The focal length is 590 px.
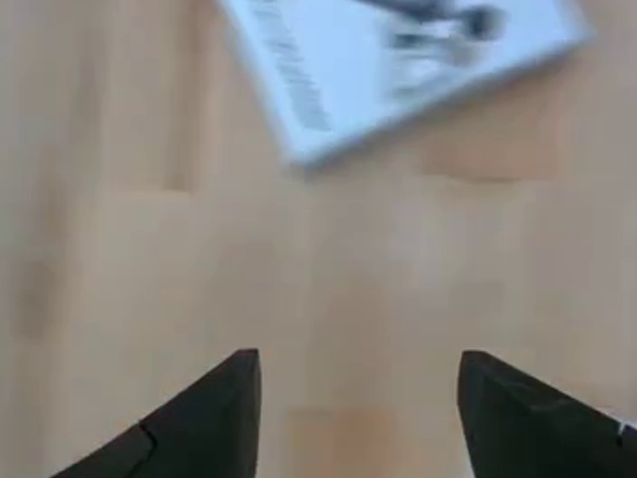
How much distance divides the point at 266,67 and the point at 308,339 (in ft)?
0.40

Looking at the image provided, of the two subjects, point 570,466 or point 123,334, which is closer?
point 570,466

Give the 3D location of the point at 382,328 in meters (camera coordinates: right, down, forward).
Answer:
(0.028, 0.040, 0.259)

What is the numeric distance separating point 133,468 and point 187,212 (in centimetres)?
21.3

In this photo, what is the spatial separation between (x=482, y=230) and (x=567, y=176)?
0.05 m

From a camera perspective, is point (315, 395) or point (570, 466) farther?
point (315, 395)

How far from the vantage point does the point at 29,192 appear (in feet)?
0.89

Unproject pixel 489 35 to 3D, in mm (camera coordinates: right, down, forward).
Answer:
(76, -90, 267)

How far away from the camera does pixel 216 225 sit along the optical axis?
26.6 cm

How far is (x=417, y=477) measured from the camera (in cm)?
25.1

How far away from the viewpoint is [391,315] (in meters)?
0.26

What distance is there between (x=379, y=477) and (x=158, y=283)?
0.429ft

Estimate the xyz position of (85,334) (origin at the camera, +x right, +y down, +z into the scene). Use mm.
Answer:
(-106, 43, 262)

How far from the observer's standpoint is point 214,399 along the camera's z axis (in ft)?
0.27

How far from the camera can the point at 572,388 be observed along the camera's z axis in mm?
253

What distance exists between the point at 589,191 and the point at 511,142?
0.134 ft

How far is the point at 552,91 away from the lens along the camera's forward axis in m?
0.28

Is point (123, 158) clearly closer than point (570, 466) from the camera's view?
No

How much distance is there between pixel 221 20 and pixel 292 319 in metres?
0.15

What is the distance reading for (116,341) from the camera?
0.858 ft

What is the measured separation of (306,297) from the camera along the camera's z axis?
26.2 cm
